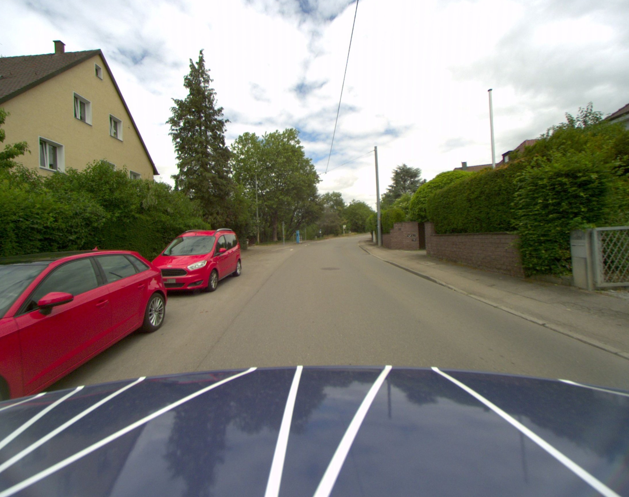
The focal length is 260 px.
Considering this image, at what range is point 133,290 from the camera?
3829 millimetres

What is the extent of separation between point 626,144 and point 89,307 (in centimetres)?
1157

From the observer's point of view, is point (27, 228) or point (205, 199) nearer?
point (27, 228)

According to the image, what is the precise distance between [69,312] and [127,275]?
1.22 meters

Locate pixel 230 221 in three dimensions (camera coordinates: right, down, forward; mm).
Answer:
(-5927, -1929, 17934)

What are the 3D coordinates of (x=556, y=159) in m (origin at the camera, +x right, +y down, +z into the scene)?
(6.13, -2.28, 6.95)

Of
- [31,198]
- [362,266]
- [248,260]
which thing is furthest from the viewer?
[248,260]

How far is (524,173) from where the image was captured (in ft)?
23.9

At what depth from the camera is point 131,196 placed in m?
8.00

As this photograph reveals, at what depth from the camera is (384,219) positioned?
22084 mm

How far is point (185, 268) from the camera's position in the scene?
6.54m

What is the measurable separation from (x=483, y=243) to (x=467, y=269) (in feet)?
4.66

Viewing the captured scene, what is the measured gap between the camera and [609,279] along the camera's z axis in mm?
6109

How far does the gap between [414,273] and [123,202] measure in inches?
412

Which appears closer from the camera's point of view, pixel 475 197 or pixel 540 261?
pixel 540 261

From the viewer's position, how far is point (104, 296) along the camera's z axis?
3.33m

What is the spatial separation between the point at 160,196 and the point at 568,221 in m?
12.4

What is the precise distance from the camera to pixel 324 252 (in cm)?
2201

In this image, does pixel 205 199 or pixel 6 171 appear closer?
pixel 6 171

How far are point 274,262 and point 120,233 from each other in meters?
8.34

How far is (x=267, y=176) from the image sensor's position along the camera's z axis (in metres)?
30.8

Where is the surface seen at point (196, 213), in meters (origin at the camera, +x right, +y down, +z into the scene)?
(-6.87, -2.03, 14.69)

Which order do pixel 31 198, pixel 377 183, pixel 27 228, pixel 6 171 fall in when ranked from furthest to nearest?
pixel 377 183 → pixel 6 171 → pixel 31 198 → pixel 27 228
